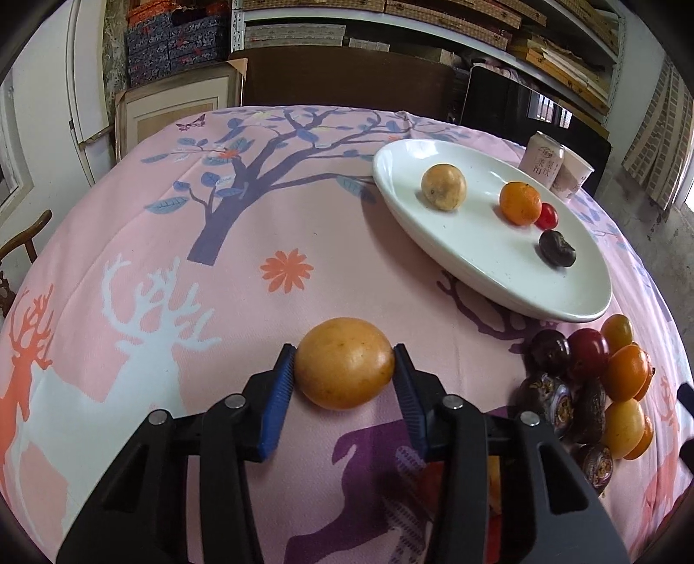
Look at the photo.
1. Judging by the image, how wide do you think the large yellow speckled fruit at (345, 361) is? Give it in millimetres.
Roughly 42 millimetres.
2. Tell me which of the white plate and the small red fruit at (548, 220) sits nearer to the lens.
The white plate.
